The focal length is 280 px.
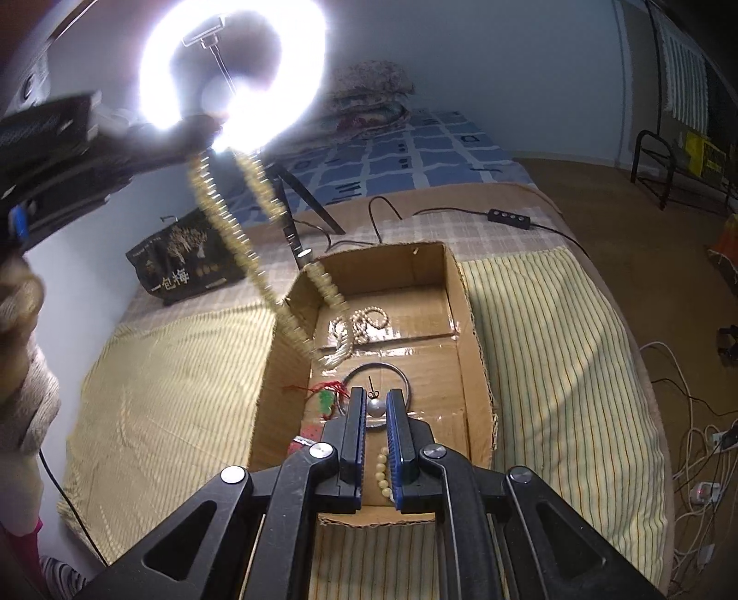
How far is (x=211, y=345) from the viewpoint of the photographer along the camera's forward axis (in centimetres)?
36.6

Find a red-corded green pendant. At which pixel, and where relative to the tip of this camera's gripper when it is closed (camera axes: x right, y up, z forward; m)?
[327,401], offset (-0.044, -0.041, 0.135)

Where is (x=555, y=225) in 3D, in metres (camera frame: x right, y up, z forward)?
(0.295, 0.153, 0.367)

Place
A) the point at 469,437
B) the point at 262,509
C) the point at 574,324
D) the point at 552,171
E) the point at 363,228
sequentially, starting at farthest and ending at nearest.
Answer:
1. the point at 552,171
2. the point at 363,228
3. the point at 574,324
4. the point at 469,437
5. the point at 262,509

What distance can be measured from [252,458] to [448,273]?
0.859ft

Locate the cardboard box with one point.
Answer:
(456, 308)

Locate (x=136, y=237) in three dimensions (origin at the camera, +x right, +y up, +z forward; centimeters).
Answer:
(-66.0, 23.4, 57.0)

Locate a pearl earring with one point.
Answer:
(377,407)

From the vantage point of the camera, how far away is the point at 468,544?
4.4cm

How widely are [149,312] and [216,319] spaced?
26.4 centimetres

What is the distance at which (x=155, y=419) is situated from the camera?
11.98 inches

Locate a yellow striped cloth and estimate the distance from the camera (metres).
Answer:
(553,351), 0.243 metres

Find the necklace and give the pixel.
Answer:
(240, 240)

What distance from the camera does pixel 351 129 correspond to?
918 millimetres

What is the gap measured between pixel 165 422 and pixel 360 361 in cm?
29.1

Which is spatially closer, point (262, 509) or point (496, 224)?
point (262, 509)

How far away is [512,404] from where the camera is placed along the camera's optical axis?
226 mm

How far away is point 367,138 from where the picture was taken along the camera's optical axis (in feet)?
3.117

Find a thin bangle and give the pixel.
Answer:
[406,382]

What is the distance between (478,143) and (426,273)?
709mm

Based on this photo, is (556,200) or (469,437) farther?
(556,200)

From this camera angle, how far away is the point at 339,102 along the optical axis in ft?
2.711

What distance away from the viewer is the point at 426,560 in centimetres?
15.9
